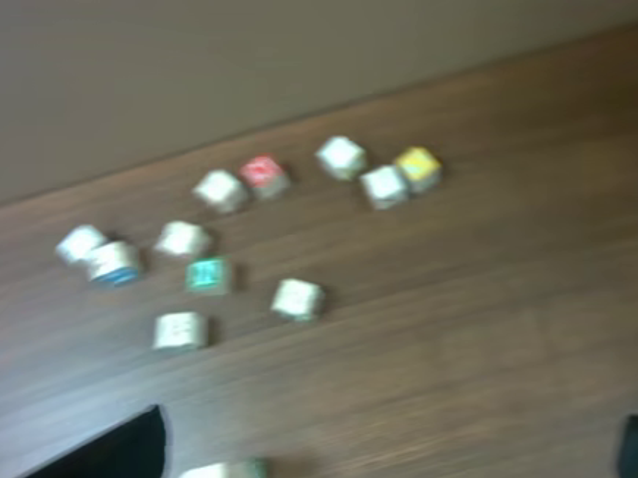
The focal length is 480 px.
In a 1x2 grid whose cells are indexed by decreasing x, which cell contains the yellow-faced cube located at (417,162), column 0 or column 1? column 0
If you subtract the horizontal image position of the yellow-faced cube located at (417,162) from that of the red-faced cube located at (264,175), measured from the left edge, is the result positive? no
